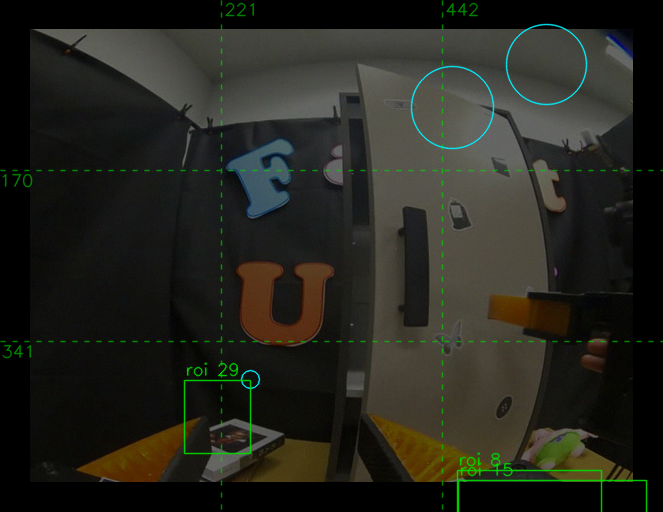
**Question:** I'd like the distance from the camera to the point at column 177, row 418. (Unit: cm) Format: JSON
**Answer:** {"result_cm": 80.1}

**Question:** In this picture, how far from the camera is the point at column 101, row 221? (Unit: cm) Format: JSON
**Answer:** {"result_cm": 68.4}

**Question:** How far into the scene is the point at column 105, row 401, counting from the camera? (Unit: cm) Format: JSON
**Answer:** {"result_cm": 58.5}

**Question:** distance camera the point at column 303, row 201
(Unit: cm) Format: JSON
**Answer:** {"result_cm": 101.6}

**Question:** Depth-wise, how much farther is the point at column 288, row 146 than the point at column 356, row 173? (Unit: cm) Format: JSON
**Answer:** {"result_cm": 58.8}

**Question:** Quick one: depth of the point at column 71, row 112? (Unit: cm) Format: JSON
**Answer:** {"result_cm": 53.1}

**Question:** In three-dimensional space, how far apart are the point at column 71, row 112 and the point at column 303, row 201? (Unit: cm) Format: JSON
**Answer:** {"result_cm": 84.8}

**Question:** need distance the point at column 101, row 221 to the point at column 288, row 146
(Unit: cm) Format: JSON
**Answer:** {"result_cm": 74.0}

